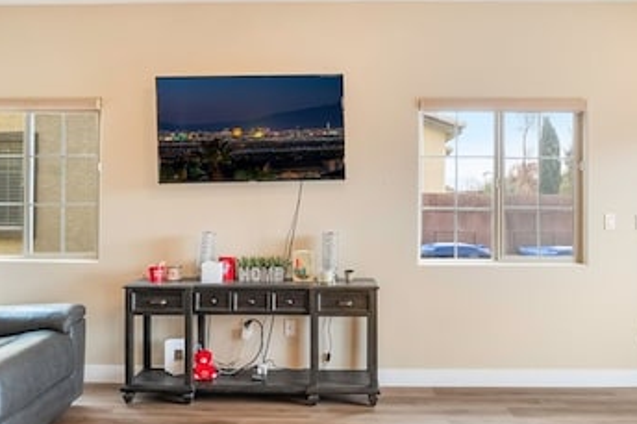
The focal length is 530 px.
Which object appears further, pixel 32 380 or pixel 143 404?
pixel 143 404

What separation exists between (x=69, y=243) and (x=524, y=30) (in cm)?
366

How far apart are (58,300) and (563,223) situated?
3700 mm

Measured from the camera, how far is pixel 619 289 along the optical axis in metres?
3.74

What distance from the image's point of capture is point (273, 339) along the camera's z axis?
12.6ft

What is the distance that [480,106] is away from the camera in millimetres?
3721

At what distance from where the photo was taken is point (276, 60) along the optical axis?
3.79 meters

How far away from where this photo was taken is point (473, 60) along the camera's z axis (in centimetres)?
375

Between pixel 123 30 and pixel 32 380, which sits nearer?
pixel 32 380

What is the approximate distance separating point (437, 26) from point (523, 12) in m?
0.62

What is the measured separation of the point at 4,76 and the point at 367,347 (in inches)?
127

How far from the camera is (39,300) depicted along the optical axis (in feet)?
12.9

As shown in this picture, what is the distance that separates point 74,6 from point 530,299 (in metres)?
3.89

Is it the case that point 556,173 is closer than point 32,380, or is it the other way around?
point 32,380

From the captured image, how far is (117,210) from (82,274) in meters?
0.53

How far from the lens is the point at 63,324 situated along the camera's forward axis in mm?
3285

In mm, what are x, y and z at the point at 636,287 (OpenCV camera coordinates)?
(2258, 535, 3738)

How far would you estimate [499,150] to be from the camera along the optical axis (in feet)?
12.6

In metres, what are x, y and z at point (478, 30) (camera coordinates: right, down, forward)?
(1.15, -1.30, 3.75)

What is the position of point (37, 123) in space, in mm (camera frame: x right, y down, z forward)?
(-2066, -662, 3992)

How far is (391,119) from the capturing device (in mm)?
3777
